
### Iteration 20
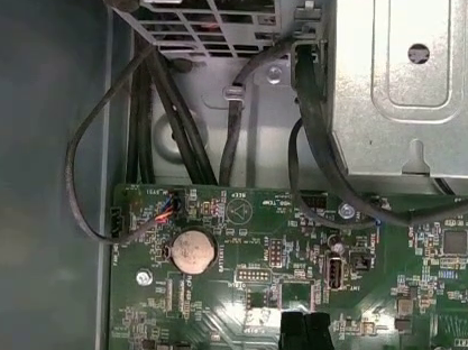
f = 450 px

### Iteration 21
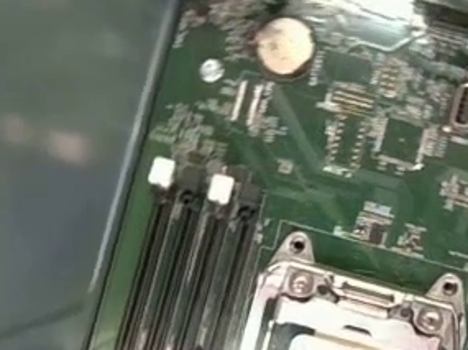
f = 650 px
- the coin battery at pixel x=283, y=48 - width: 0.021 meters
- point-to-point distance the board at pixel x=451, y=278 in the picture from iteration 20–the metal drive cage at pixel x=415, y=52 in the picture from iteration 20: 0.125 meters
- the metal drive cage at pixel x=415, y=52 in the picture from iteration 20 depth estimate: 0.130 meters
